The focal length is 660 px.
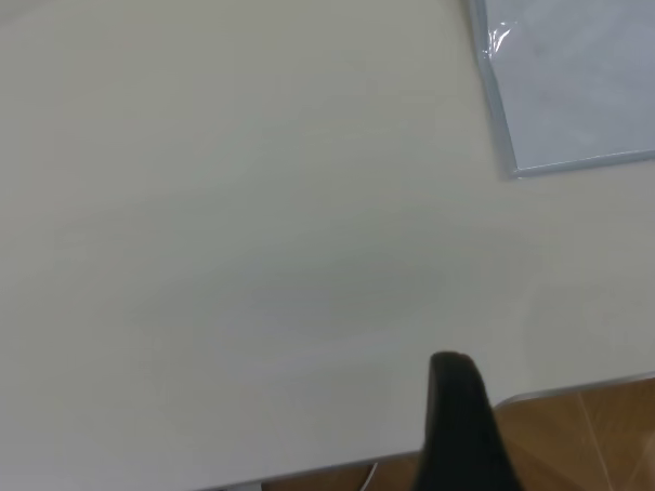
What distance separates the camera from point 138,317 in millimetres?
475

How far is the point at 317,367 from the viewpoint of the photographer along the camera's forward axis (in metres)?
0.451

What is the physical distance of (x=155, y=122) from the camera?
546mm

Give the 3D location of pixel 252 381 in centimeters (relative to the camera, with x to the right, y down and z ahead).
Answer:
(-5.0, 9.2, 45.0)

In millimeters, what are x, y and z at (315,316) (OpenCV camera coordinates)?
(-8, 50, 466)

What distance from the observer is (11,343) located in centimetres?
47.3

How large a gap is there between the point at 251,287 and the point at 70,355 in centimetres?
13.2

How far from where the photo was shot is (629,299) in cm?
45.8

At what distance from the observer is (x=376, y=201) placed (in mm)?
503

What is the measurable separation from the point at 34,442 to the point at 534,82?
17.93 inches

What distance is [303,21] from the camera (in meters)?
0.583

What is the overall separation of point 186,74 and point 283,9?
0.105 m

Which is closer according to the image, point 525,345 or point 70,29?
point 525,345

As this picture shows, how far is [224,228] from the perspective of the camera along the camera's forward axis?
0.501 m

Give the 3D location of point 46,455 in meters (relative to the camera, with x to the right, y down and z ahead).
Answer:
(-0.182, 0.137, 0.437)

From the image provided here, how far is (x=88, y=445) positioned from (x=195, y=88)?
29.2 cm

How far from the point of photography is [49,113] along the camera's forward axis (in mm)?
557

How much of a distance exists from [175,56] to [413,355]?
0.327 meters

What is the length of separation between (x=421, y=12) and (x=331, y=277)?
0.259 meters
